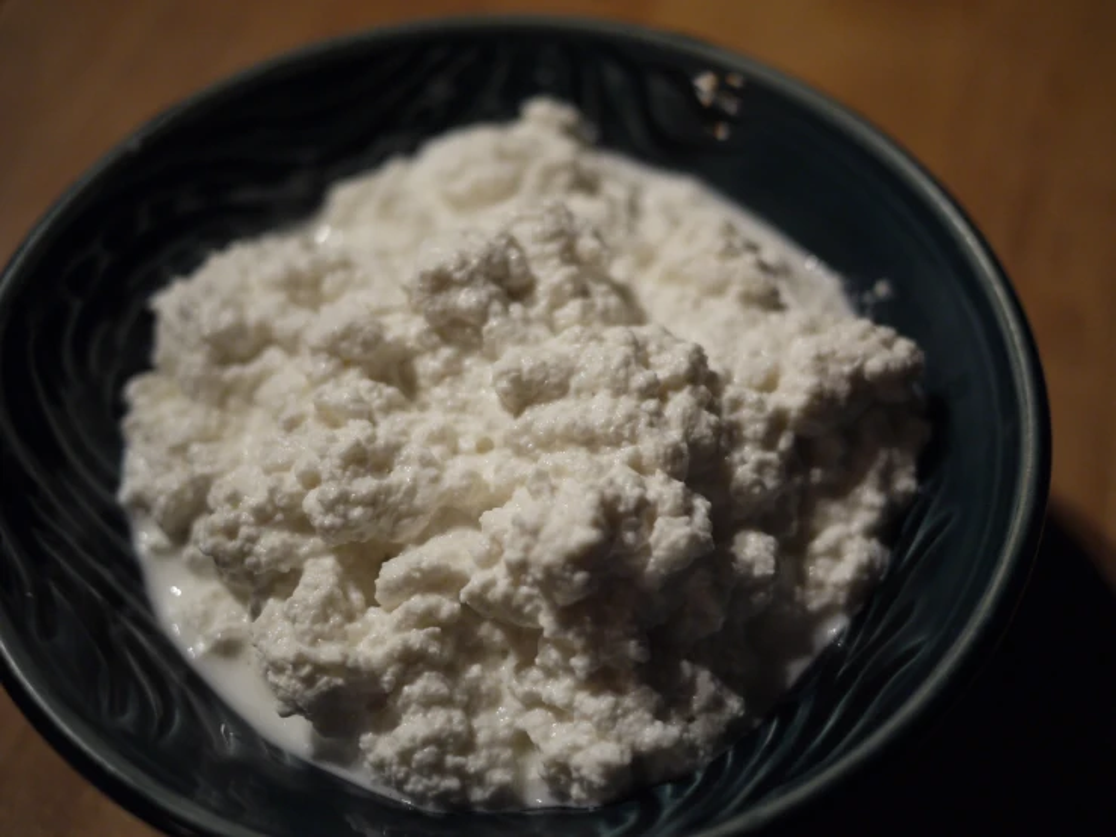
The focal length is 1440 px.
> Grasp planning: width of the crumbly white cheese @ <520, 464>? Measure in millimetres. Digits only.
110
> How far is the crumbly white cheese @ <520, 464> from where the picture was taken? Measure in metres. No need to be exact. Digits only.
0.20
